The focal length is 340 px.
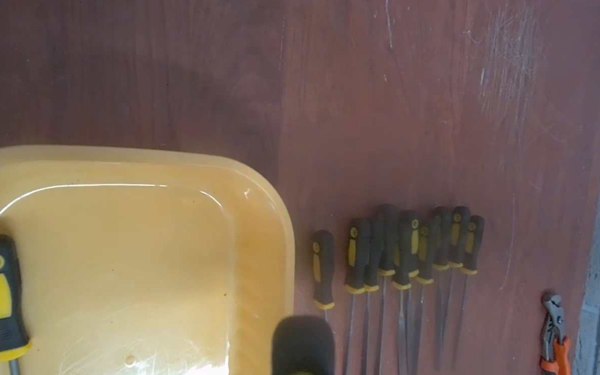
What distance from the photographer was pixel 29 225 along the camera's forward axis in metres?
0.185

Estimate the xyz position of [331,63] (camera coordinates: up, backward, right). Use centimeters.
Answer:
(9.3, -27.5, 2.5)

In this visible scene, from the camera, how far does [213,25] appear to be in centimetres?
22.8

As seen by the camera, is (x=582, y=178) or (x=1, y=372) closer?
(x=1, y=372)

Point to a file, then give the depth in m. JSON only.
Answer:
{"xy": [302, 363], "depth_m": 0.079}

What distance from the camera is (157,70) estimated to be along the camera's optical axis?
0.214 meters

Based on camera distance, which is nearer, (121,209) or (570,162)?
(121,209)

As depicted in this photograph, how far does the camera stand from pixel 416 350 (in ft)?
1.146

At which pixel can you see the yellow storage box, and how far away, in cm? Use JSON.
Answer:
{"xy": [80, 154], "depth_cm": 14.7}

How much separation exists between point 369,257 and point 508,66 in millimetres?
279

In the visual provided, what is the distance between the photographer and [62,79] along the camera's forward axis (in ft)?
0.626

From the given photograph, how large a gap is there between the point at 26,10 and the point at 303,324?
0.210 m

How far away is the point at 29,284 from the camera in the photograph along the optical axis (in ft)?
0.610

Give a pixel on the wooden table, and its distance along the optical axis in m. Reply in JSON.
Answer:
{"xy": [143, 23], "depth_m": 0.208}

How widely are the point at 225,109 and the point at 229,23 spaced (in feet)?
0.175

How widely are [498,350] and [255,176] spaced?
16.99 inches

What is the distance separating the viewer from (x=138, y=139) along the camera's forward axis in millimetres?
210

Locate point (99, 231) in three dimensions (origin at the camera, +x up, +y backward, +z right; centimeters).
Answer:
(-2.5, -20.1, -11.9)

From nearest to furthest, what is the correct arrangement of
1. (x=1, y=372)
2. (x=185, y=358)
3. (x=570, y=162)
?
(x=1, y=372) < (x=185, y=358) < (x=570, y=162)

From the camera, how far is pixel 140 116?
0.688ft
